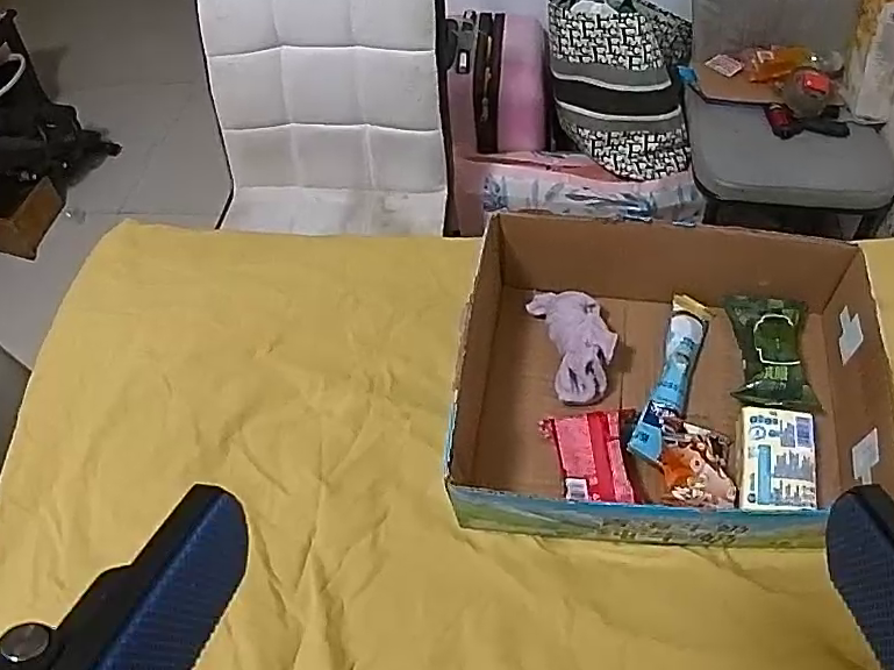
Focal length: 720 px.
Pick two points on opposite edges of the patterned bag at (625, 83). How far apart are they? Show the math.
Real span ~ 24.3 cm
Endpoints: (552, 83), (679, 83)
Span in pixels = 679 - 552 = 127 px
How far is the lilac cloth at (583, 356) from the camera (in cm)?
65.0
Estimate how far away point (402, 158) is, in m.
1.164
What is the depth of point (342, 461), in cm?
59.2
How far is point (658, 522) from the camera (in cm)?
49.4
